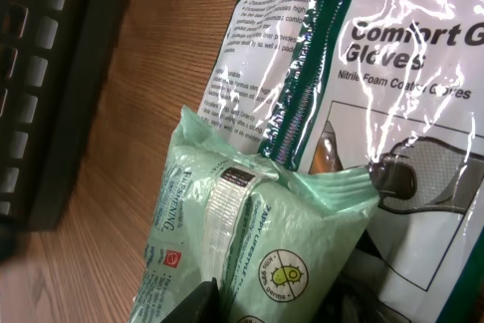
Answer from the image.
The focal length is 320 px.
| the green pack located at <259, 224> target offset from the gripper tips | 4 millimeters to the left / 27 millimeters up / 2 millimeters back |
